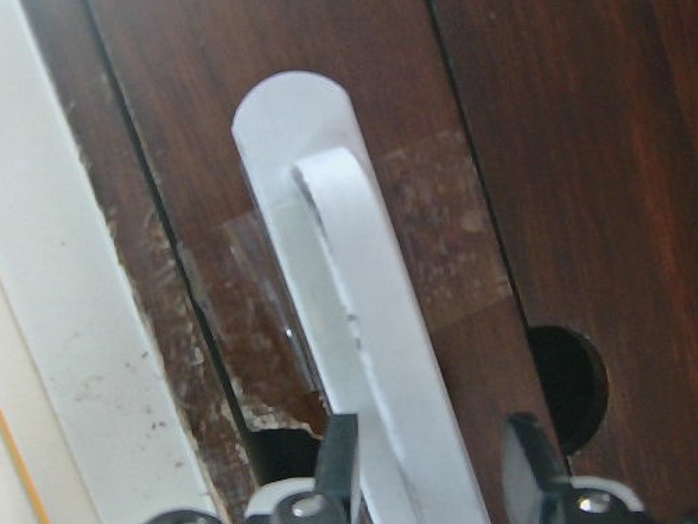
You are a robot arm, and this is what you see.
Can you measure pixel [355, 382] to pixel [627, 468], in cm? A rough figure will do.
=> 9cm or so.
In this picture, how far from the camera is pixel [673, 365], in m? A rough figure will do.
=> Estimated at 0.19m.
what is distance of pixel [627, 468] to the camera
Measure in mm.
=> Estimated at 185mm.
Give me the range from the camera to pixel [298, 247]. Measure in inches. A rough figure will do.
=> Looks like 6in.
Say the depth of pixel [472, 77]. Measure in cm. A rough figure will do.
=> Roughly 17cm from the viewpoint.
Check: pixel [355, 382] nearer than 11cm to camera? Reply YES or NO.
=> NO
